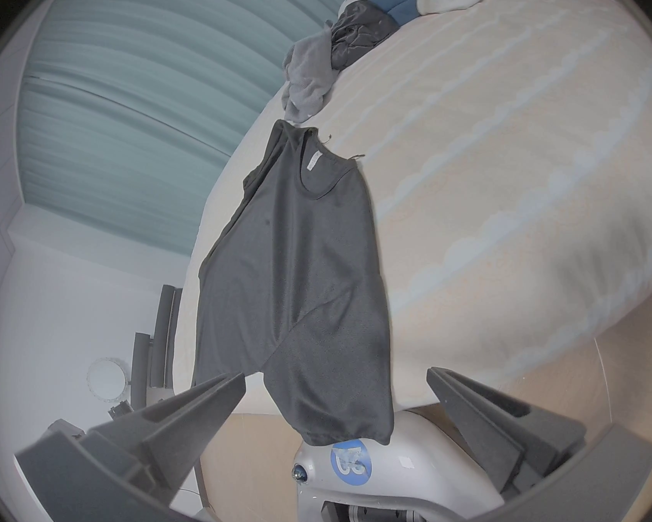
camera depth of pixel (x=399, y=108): 19.6 centimeters.
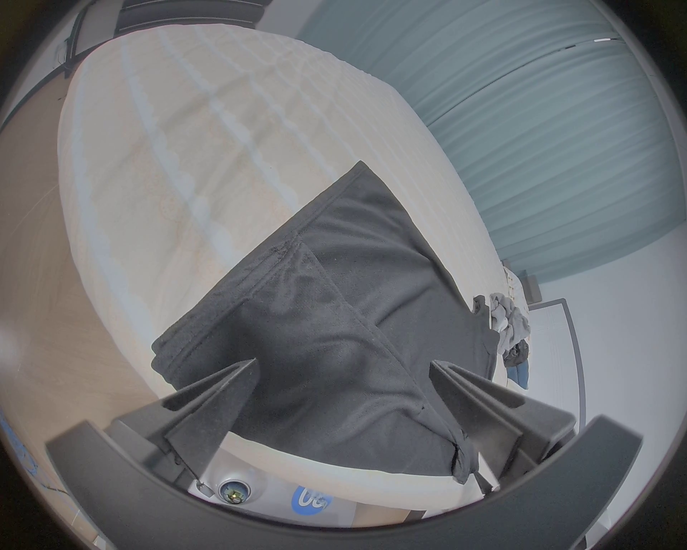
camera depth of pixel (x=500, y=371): 50.5 centimeters.
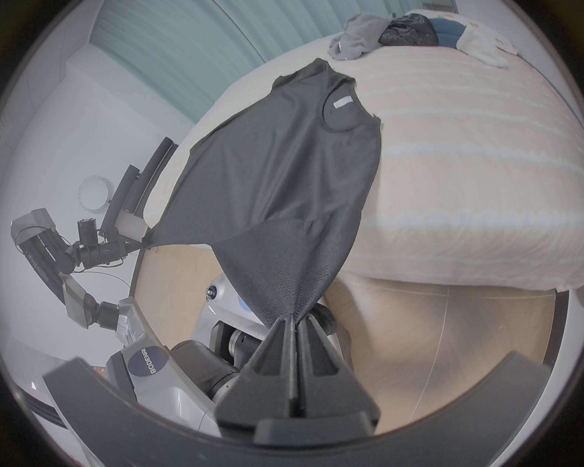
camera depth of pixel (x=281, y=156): 21.5 centimeters.
